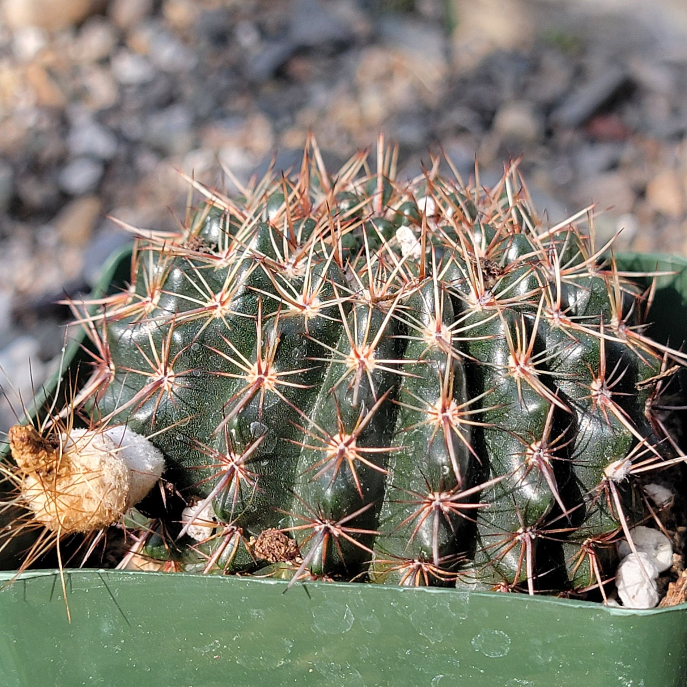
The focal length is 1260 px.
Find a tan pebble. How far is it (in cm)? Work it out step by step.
Location: (78, 220)
Edge pixels: (62, 242), (95, 196)
Span in the image = √((95 − 62)² + (242 − 196)²) = 57 px
Actual span ≈ 1.3 cm
Depth = focal length × actual span ÷ span in the image = 1260 × 1.3 ÷ 57 = 28.7 cm
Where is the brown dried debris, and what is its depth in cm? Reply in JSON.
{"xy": [273, 546], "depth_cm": 14.4}
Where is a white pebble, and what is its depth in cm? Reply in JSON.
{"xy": [137, 460], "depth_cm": 14.5}
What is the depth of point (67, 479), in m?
0.140
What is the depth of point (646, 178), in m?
0.291
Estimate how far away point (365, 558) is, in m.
0.143
